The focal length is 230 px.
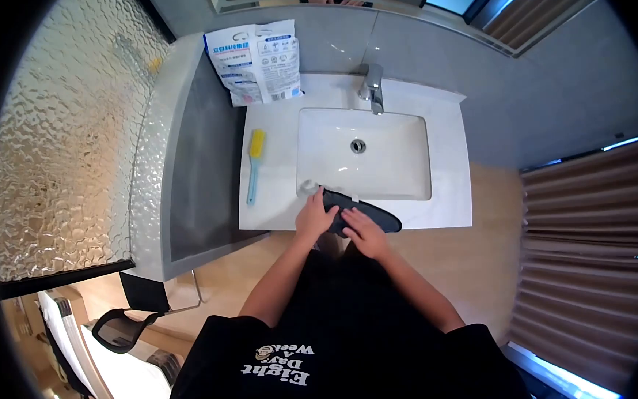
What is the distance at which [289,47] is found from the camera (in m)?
0.481

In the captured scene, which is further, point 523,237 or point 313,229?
point 523,237

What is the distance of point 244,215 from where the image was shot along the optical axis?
656 millimetres

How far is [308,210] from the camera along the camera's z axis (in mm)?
584

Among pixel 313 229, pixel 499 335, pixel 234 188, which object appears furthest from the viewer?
pixel 499 335

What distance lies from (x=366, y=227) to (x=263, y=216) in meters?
0.299

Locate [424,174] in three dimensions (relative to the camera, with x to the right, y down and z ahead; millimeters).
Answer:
(363, -89, 713)

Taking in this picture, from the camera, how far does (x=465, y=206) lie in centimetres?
67.5

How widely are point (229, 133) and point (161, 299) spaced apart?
929 millimetres

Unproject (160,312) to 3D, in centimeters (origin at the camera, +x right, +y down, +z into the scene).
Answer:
(-87.2, 59.2, 87.7)

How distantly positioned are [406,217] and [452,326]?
1.313 ft

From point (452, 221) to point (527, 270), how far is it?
5.959 feet

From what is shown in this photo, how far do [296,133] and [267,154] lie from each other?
0.110m

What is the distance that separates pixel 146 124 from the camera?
0.378 m

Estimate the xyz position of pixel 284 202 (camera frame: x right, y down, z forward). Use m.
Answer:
(-0.102, 0.009, 0.663)

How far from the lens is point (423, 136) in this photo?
723 mm

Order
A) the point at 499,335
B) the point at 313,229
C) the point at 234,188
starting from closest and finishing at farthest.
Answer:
the point at 313,229 < the point at 234,188 < the point at 499,335

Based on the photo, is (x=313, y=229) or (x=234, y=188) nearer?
(x=313, y=229)

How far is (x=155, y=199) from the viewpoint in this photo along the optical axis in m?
0.447

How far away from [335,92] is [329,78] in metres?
0.056

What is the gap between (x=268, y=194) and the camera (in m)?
0.666

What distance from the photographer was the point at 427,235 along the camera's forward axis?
147.0 centimetres

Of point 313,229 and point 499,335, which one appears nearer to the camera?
point 313,229
